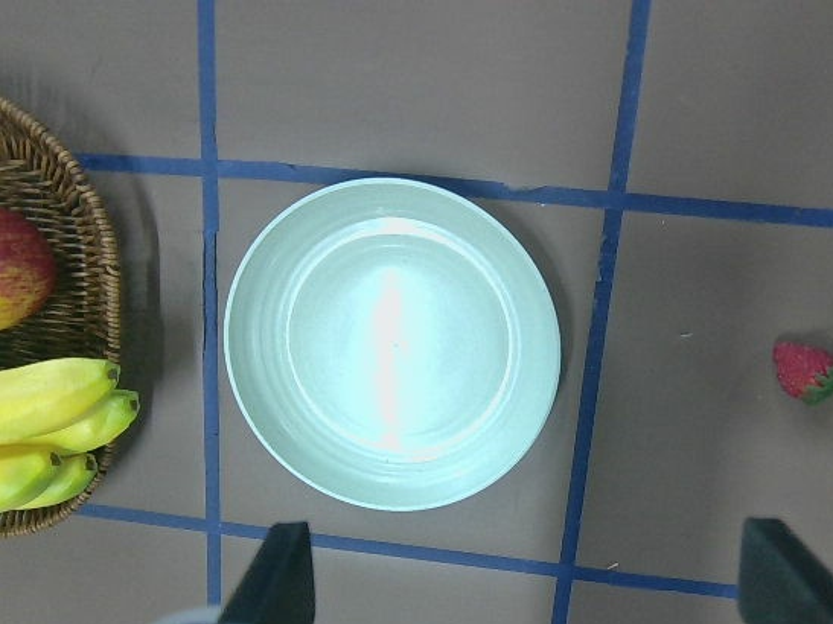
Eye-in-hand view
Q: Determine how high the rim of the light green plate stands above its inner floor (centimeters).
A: 2
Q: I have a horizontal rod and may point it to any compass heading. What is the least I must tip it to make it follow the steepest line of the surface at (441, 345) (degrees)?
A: 1
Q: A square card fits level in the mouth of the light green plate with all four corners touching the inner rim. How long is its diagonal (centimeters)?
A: 19
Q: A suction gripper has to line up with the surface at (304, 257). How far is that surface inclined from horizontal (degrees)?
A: 22
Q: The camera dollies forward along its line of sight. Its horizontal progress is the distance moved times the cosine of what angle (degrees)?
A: 75
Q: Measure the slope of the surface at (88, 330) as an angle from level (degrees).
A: 33
